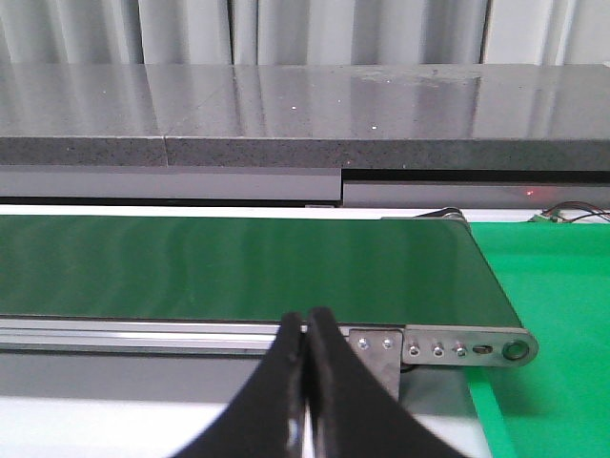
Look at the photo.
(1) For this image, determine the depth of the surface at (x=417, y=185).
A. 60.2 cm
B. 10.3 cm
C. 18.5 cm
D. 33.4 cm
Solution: A. 60.2 cm
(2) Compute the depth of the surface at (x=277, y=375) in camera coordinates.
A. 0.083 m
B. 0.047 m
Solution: A. 0.083 m
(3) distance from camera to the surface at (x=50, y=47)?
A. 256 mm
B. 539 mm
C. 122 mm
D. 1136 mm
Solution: D. 1136 mm
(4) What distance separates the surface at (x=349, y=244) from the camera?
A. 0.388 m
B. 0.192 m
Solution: A. 0.388 m
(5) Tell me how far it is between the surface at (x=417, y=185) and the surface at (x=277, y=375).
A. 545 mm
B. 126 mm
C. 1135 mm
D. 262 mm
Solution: A. 545 mm
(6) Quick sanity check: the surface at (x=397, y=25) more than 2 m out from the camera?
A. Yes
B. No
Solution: B. No
